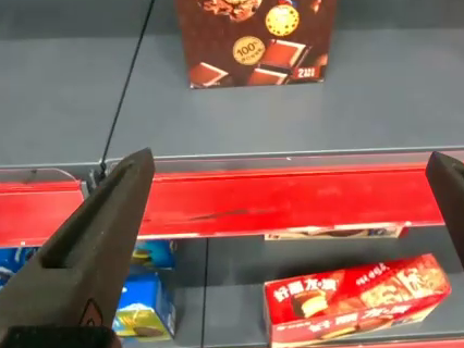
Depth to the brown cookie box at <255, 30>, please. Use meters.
I'd say 0.205 m.

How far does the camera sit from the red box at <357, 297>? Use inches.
17.1 in, roughly.

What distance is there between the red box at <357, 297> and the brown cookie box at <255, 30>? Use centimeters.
~34.9 cm

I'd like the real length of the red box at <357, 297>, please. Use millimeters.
Looks like 230 mm.

